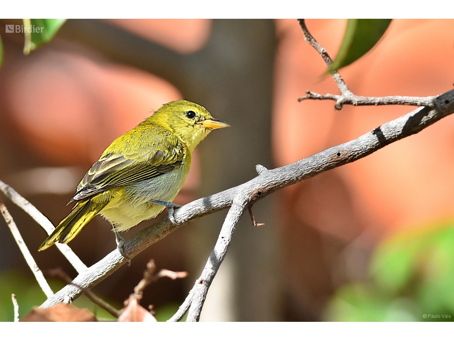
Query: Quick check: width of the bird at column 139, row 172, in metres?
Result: 0.056m
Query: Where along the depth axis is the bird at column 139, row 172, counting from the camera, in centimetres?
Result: 34.8cm
